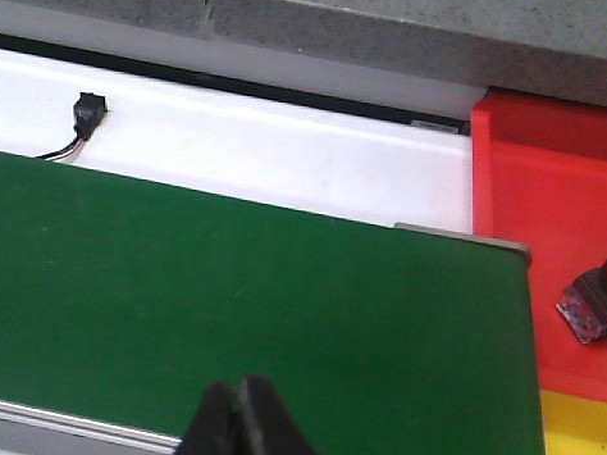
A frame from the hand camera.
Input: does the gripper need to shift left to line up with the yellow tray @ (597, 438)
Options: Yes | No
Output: No
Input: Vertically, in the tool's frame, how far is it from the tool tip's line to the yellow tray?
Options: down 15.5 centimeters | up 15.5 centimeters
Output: down 15.5 centimeters
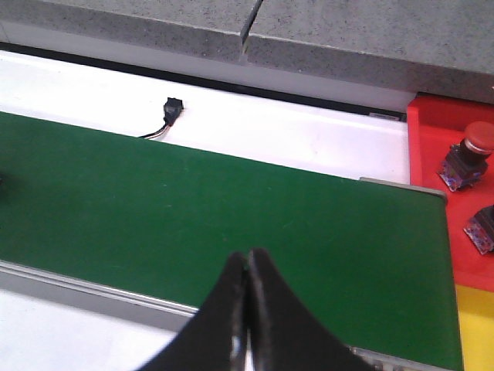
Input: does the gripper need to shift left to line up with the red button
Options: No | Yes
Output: No
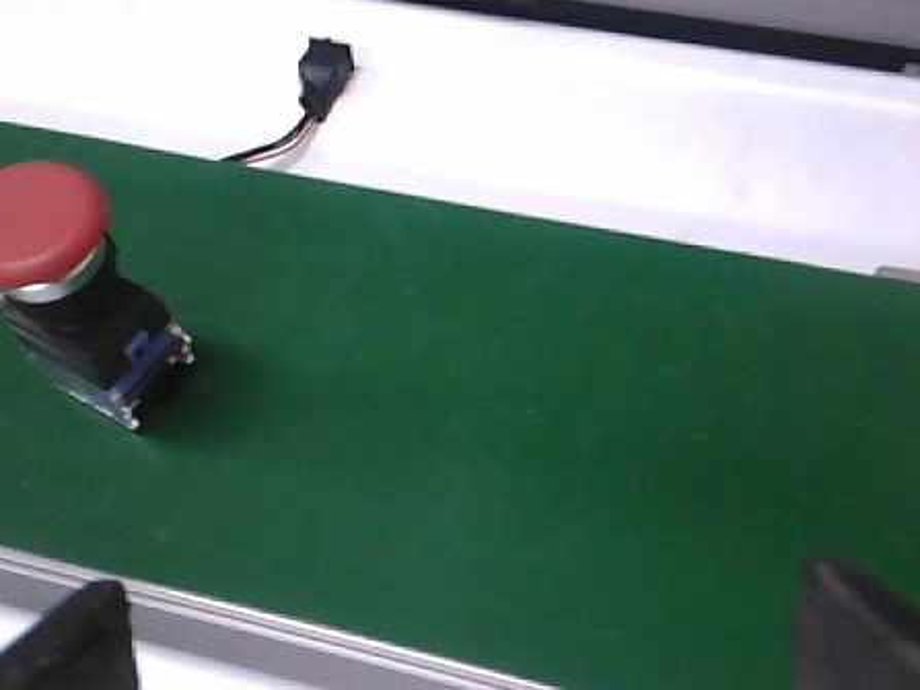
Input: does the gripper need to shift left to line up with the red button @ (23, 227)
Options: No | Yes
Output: Yes
